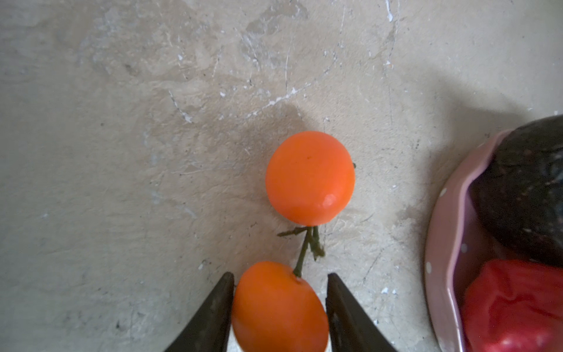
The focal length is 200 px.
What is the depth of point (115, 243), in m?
0.094
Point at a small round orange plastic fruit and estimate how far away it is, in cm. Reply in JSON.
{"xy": [278, 316], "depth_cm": 7.1}
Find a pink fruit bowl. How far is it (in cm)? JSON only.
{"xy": [458, 220], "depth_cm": 11.4}
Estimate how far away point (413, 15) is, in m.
0.151
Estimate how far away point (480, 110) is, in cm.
16.1
